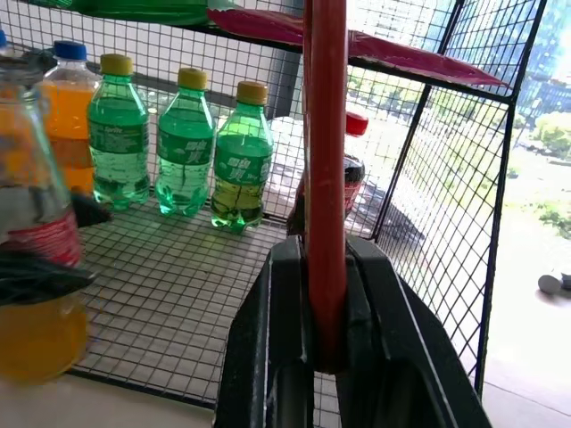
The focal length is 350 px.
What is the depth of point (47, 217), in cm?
18.2
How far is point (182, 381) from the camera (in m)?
0.223
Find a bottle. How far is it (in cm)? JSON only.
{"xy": [185, 125], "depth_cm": 34.7}
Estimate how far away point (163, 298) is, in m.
0.284
